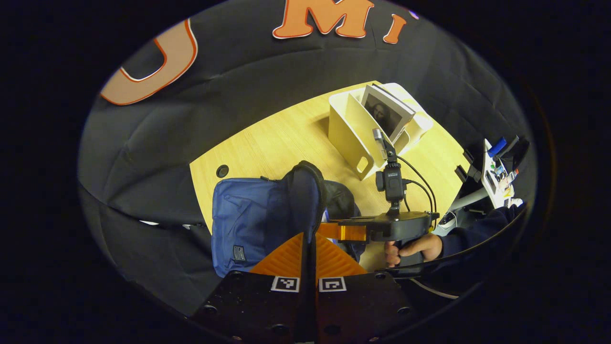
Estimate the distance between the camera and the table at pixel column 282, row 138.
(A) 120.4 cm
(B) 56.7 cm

B

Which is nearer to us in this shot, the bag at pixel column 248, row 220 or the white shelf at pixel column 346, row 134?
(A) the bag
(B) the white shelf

A

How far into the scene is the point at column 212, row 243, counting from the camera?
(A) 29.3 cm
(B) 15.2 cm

A

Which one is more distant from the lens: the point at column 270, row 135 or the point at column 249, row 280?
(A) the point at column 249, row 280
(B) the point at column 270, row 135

B

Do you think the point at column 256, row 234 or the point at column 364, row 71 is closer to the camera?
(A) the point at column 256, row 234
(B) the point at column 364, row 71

A

